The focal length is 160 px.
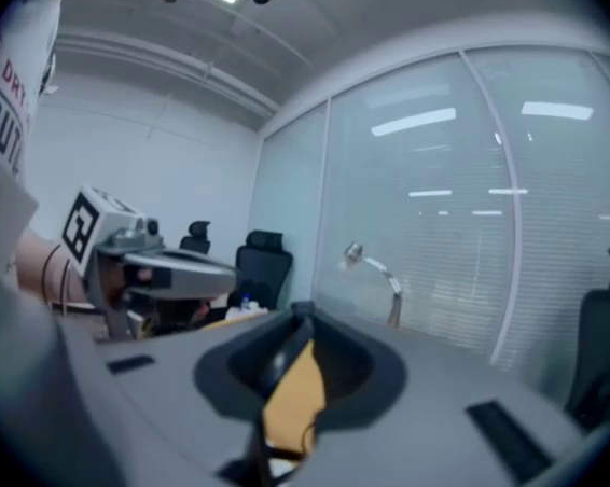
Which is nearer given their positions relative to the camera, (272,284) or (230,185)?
(272,284)

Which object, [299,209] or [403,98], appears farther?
[299,209]

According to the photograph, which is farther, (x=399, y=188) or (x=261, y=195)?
(x=261, y=195)

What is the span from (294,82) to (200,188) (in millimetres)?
1781

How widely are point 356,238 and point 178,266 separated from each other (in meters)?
0.904

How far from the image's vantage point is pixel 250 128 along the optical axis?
1.941 m

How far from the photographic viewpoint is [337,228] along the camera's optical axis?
1.015 metres

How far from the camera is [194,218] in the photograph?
161.5cm

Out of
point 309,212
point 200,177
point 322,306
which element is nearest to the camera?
point 322,306

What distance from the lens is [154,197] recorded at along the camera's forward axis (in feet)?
4.291

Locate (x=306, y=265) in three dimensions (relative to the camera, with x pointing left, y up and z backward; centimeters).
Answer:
(-1.2, -16.4, -119.5)

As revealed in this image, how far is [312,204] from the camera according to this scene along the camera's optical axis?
46.98 inches

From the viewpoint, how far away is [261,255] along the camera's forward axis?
1.302 meters

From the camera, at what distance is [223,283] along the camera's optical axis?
0.438ft

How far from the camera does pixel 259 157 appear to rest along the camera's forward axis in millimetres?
1916

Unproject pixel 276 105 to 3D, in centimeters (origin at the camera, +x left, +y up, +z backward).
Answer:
(35.7, 174.1, -162.5)

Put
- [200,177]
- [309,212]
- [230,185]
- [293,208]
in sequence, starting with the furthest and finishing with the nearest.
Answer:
[230,185] → [200,177] → [293,208] → [309,212]

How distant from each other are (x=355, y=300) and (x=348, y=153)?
93.4 cm

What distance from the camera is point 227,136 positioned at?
1.750 m

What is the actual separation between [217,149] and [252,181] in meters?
0.622

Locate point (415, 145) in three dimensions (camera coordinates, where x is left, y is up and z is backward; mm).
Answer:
(-590, 508, -678)

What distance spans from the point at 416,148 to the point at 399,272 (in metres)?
0.653

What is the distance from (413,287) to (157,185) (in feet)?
7.654
